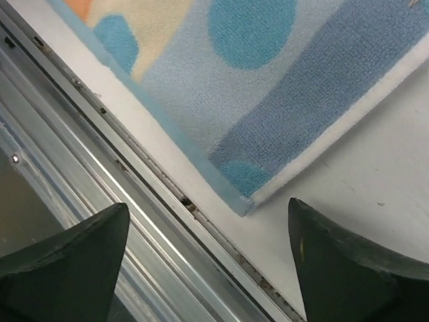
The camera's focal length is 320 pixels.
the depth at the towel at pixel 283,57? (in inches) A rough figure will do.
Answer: Maybe 6 inches.
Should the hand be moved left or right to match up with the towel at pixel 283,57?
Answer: Right, judging by the image.
